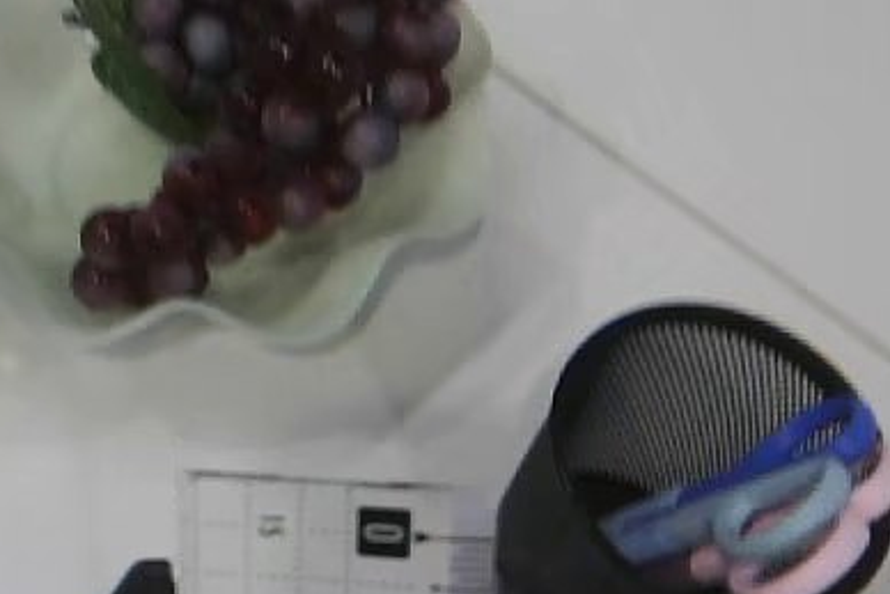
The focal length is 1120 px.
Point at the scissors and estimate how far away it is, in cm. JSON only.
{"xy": [797, 480], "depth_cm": 25.5}
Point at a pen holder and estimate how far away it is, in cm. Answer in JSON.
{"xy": [675, 388], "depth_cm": 31.1}
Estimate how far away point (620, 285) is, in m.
0.420
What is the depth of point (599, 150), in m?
0.454
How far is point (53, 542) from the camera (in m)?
0.348
